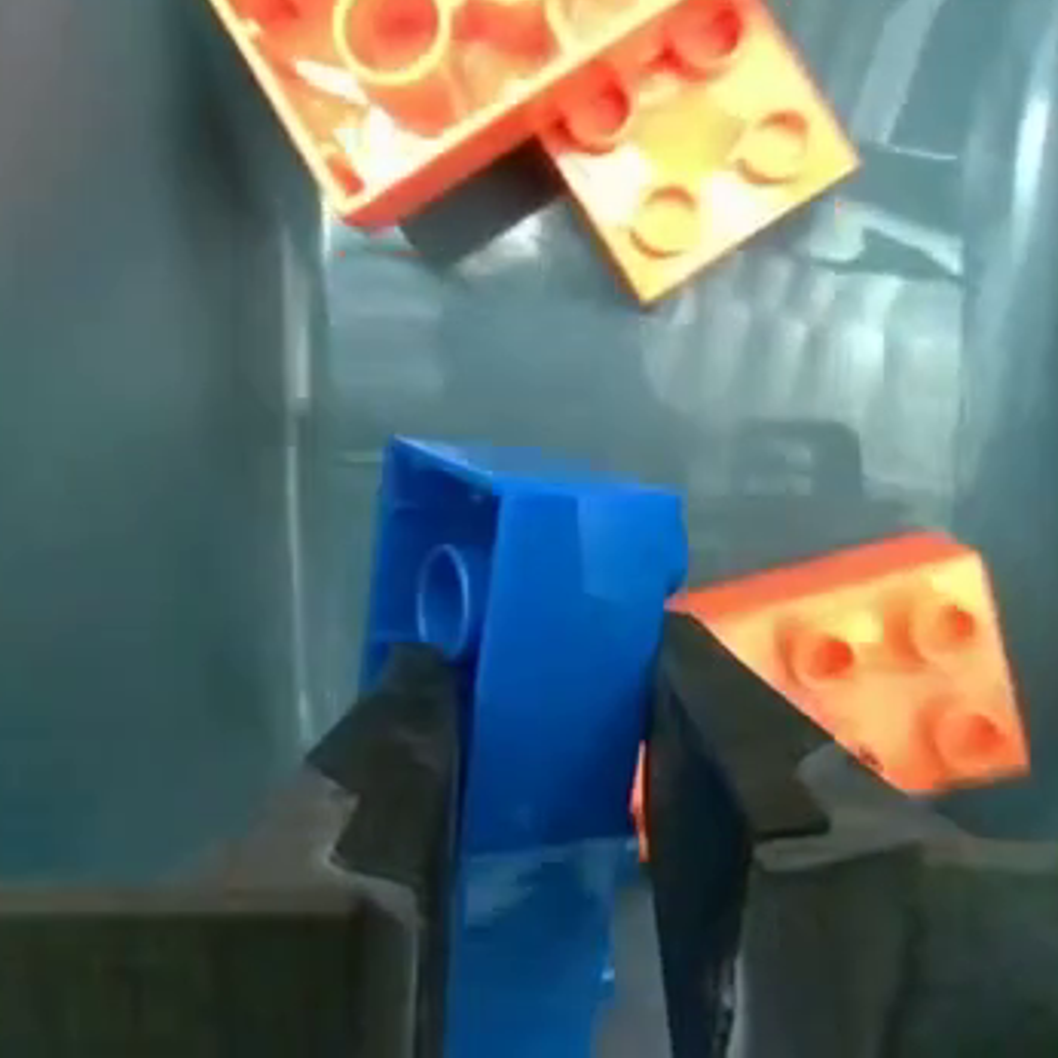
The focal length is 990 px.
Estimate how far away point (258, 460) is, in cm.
15.6
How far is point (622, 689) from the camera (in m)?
0.09
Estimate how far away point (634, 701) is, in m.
0.09
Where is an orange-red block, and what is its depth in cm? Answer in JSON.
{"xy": [860, 628], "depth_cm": 13.2}
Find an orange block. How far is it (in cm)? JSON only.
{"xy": [695, 142], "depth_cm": 12.6}
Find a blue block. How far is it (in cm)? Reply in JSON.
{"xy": [533, 548], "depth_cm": 8.8}
